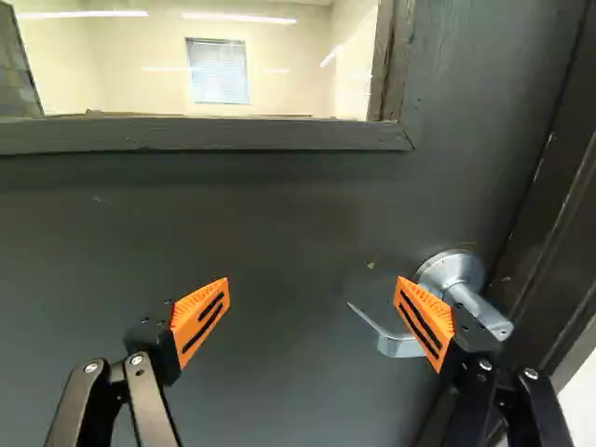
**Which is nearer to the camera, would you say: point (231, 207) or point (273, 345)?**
point (231, 207)

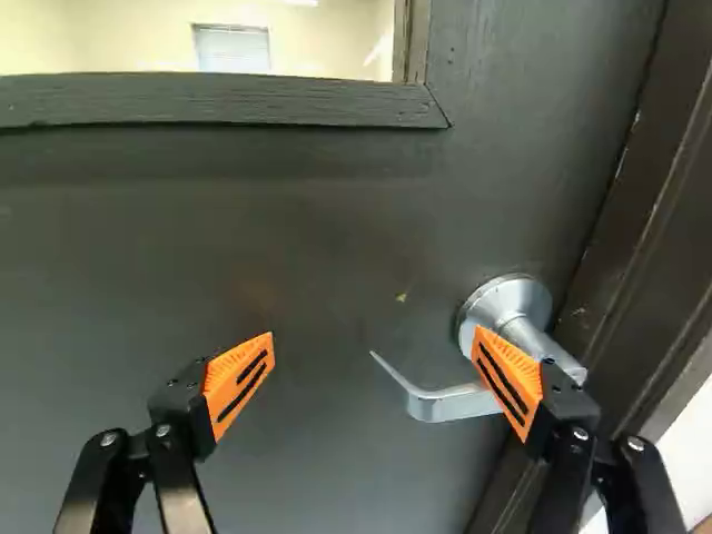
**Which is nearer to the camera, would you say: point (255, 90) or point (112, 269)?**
point (255, 90)

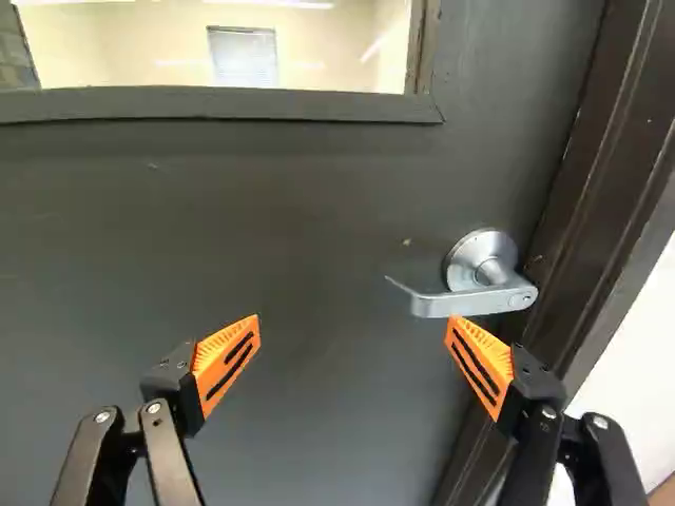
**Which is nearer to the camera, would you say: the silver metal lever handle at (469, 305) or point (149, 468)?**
point (149, 468)

